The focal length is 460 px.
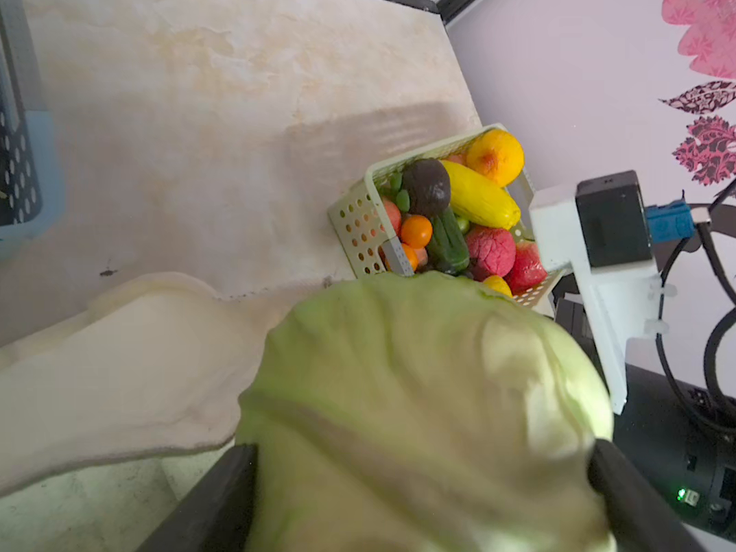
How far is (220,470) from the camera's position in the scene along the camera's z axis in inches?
3.66

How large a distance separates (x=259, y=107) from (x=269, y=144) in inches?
1.50

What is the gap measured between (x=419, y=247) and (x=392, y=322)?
1.259ft

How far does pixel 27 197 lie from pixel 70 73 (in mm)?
145

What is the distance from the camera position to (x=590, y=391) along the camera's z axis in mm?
93

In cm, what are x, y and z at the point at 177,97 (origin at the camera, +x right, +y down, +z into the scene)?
(-16.6, -15.0, 41.0)

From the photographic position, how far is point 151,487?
1.104ft

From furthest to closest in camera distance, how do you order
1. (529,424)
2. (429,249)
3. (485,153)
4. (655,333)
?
(485,153) → (429,249) → (655,333) → (529,424)

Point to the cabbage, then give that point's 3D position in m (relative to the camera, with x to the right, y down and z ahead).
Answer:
(425,423), at (0.011, 0.023, 0.083)

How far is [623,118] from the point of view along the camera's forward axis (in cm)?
62.5

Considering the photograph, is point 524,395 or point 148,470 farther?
point 148,470

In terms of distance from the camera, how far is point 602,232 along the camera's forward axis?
0.565ft

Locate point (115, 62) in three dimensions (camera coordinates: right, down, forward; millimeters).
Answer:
(-207, -167, 383)

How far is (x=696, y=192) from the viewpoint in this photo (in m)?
0.585

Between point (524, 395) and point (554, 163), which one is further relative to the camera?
point (554, 163)

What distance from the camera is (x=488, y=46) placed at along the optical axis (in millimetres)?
742

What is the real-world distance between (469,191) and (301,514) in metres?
0.488

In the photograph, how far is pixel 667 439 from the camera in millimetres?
201
